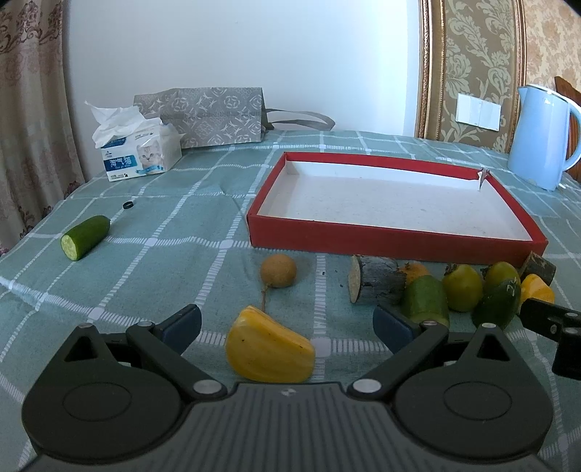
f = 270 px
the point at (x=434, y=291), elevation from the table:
3cm
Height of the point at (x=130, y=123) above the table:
10cm
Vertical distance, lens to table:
15cm
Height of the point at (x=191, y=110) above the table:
9cm
